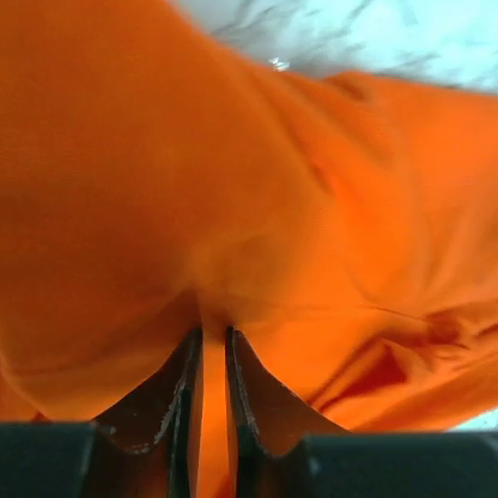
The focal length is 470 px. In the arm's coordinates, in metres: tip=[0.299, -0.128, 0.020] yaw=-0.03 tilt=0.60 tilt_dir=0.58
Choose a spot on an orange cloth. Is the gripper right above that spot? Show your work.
Orange cloth: at (68, 181)
Spot straight below the gripper: (207, 338)
Gap right in the image ≈ -0.035 m
Gap up in the image ≈ 0.058 m
Image right, in the arm's axes = (cos(yaw), sin(yaw)) = (cos(-0.03), sin(-0.03)) = (1.000, -0.030)
Image up, in the arm's axes = (-sin(yaw), cos(yaw)) = (0.030, 1.000)
Move = gap right * image right + gap up * image up = -0.035 * (1.000, -0.030) + 0.058 * (0.030, 1.000) = (-0.033, 0.059) m
Goal = tip + move = (0.299, -0.128) + (-0.033, 0.059) = (0.266, -0.069) m
Length of the move = sqrt((-0.033)^2 + 0.059^2) = 0.068 m
Lined up (within 0.02 m)? 0.068 >= 0.02, so no
